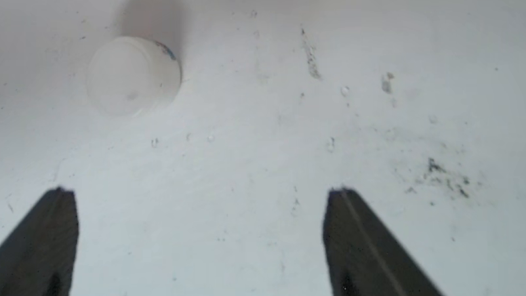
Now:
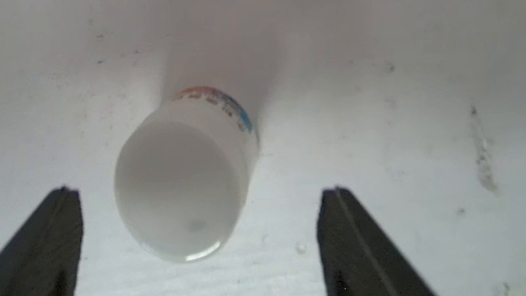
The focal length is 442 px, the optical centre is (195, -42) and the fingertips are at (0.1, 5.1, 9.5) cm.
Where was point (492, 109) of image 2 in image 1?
[312, 27]
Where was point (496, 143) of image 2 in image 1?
[317, 48]
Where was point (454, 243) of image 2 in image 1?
[300, 117]
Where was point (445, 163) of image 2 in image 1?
[290, 66]
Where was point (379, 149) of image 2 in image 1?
[252, 65]
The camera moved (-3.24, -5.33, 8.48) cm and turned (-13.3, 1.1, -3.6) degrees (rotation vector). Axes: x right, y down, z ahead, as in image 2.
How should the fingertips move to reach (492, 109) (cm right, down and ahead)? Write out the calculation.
Same point in image 1: (312, 27)
Lens distortion: small
Corrected for the turn = (312, 27) rotated by (13.3, -1.1, 3.6) degrees = (300, -69)
Shift in x = 300 - 492 = -192 px
Pixels from centre = 300 - 195 = 105 px
Depth = (focal length · move right - pixels from centre · move ahead) / shift = (442 · (-3.24) - 105 · 8.48) / (-192) = (-1432.08 - 890.4) / (-192) = -2322.48 / (-192) = 12.1 cm
Right of the camera ≈ 8.2 cm
Down from the camera ≈ 3.9 cm
Offset = (right, down, depth) - fingertips = (8.2, 3.9, 12.1) - (0.1, 5.1, 9.5) = (8.1, -1.2, 2.6) cm
Would closing now pinch that exact spot? no
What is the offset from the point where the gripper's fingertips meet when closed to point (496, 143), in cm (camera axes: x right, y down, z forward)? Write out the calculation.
Same point in image 1: (317, 48)
Lens distortion: small
Corrected for the turn = (317, 48) rotated by (13.3, -1.1, 3.6) degrees = (303, -49)
Shift in x = 303 - 496 = -193 px
Pixels from centre = 303 - 195 = 108 px
Depth = (focal length · move right - pixels from centre · move ahead) / shift = (442 · (-3.24) - 108 · 8.48) / (-193) = (-1432.08 - 915.84) / (-193) = -2347.92 / (-193) = 12.2 cm
Right of the camera ≈ 8.3 cm
Down from the camera ≈ 4.8 cm
Offset = (right, down, depth) - fingertips = (8.3, 4.8, 12.2) - (0.1, 5.1, 9.5) = (8.2, -0.3, 2.7) cm
Would closing now pinch that exact spot? no
